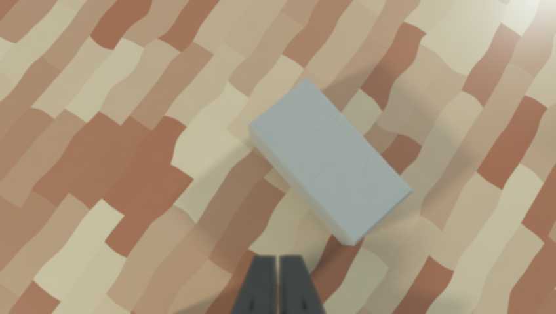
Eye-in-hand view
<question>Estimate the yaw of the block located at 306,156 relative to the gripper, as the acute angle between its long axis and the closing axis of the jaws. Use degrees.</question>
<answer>roughly 49 deg</answer>
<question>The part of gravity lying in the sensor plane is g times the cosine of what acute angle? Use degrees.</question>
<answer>roughly 79 deg</answer>
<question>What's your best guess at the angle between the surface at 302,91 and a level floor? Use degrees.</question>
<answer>roughly 0 deg</answer>
